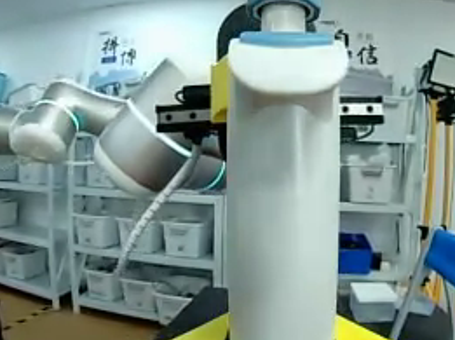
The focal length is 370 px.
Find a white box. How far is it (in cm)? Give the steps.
Pixel: (189, 239)
Edge pixels: (164, 238), (211, 240)
Apparent size = √((211 - 164)² + (240 - 238)²) = 47 px
True size ≈ 31.5 cm
Distance from the camera = focal length · true size / apparent size = 370 · 31.5 / 47 = 248.0 cm
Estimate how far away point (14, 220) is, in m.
2.764
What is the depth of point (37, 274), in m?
2.649
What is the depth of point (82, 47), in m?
2.886
